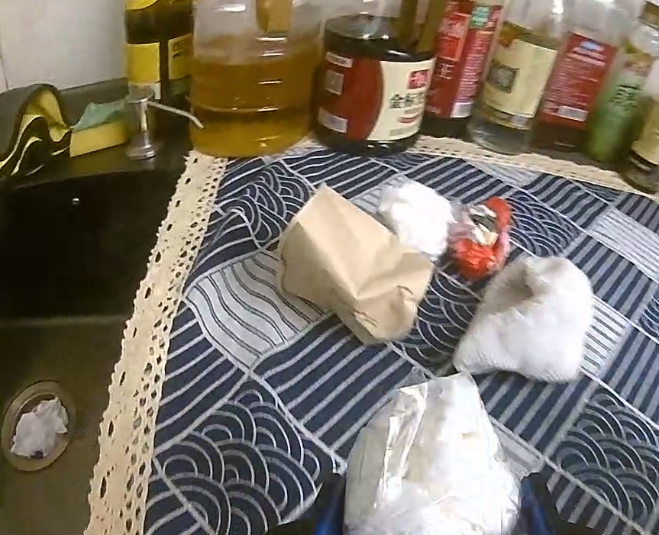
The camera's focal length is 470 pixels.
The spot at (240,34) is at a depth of 33.9 centimetres.
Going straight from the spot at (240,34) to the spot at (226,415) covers 28.1 centimetres.
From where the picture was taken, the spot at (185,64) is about 40.7 centimetres away.
